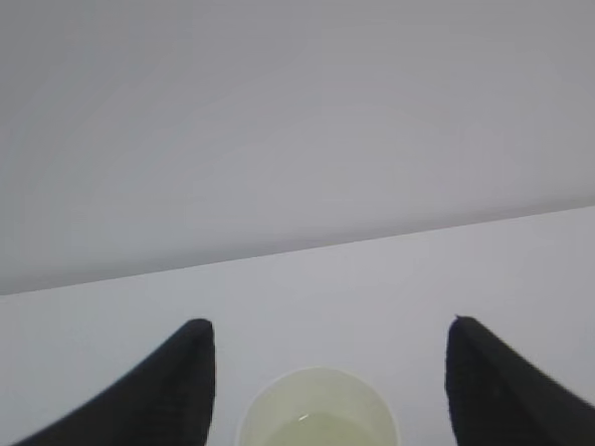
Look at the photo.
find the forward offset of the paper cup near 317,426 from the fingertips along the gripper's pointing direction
9.8 centimetres
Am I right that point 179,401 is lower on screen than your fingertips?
yes
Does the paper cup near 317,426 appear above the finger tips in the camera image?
no
